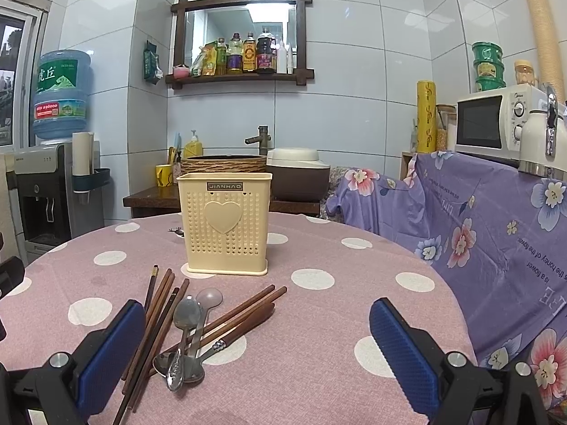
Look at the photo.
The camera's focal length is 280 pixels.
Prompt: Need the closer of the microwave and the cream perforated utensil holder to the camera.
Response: cream perforated utensil holder

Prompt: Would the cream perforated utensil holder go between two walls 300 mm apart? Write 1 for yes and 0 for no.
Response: 1

